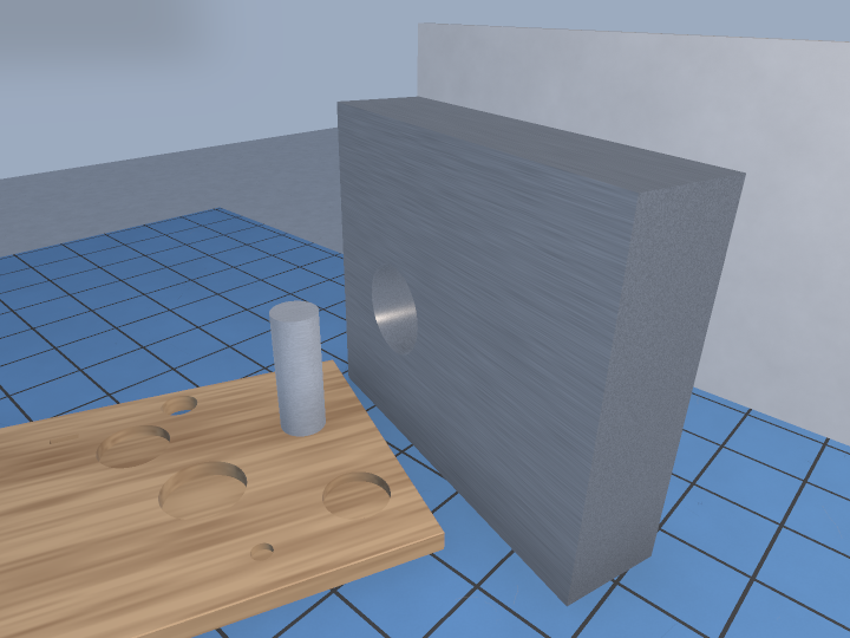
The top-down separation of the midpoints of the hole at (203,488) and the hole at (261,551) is 5 cm.
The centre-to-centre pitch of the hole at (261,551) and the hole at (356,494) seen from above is 5 cm.
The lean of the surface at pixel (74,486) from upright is 90 degrees.
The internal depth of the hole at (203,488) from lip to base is 1 cm.
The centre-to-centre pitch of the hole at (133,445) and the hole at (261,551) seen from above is 11 cm.
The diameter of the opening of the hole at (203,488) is 4 cm.
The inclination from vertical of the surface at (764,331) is 0 degrees.
